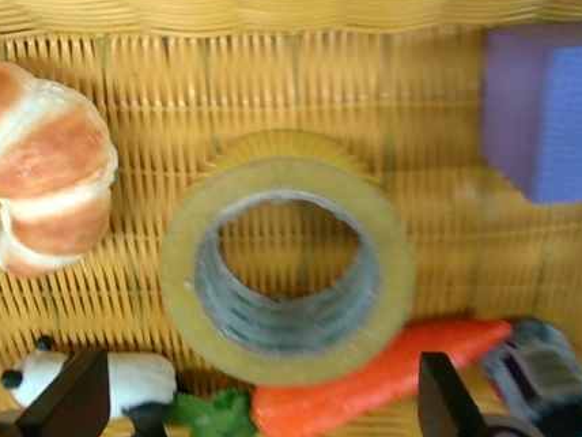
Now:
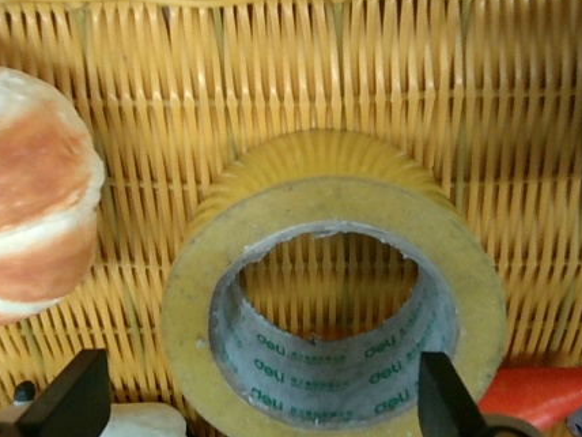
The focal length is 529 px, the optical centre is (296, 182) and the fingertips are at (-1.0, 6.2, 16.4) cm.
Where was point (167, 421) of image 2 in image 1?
[160, 366]
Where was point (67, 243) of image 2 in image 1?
[90, 209]
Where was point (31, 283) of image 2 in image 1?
[63, 239]
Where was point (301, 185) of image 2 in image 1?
[262, 164]
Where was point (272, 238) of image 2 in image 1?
[242, 203]
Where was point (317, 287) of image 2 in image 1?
[281, 256]
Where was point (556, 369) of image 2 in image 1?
[471, 322]
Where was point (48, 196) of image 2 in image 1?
[79, 172]
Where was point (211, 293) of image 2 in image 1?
[197, 245]
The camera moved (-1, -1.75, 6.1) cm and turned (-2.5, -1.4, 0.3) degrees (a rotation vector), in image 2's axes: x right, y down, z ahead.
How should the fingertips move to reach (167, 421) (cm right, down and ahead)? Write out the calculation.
In image 1: (160, 366)
Lens distortion: small
Corrected for the turn = (160, 366) rotated by (2.5, 1.4, -0.3) degrees = (176, 340)
Shift in y = 340 - 421 = -81 px
Pixels from centre = 340 - 182 = 158 px
Depth = (focal length * move down - pixels from centre * move ahead) / shift = (529 * (-1.75) - 158 * 6.1) / (-81) = (-925.75 - 963.8) / (-81) = -1889.55 / (-81) = 23.3 cm
Right of the camera = (x - centre x) * depth / focal length = (167 - 296) * 23.3 / 529 = -5.7 cm
Down from the camera = (y - centre y) * depth / focal length = (421 - 182) * 23.3 / 529 = 10.5 cm
From the fingertips = (right, down, depth) - fingertips = (-5.7, 10.5, 23.3) - (-1.0, 6.2, 16.4) = (-4.7, 4.3, 6.9) cm
Would closing now pinch that exact spot? no
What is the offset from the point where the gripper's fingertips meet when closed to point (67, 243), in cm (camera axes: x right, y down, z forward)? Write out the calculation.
In image 1: (90, 209)
Lens distortion: small
Corrected for the turn = (90, 209) rotated by (2.5, 1.4, -0.3) degrees = (105, 187)
Shift in y = 187 - 243 = -56 px
Pixels from centre = 187 - 182 = 5 px
Depth = (focal length * move down - pixels from centre * move ahead) / shift = (529 * (-1.75) - 5 * 6.1) / (-56) = (-925.75 - 30.5) / (-56) = -956.25 / (-56) = 17.1 cm
Right of the camera = (x - centre x) * depth / focal length = (67 - 296) * 17.1 / 529 = -7.4 cm
Down from the camera = (y - centre y) * depth / focal length = (243 - 182) * 17.1 / 529 = 2.0 cm
From the fingertips = (right, down, depth) - fingertips = (-7.4, 2.0, 17.1) - (-1.0, 6.2, 16.4) = (-6.4, -4.2, 0.7) cm
Would closing now pinch that exact spot? no
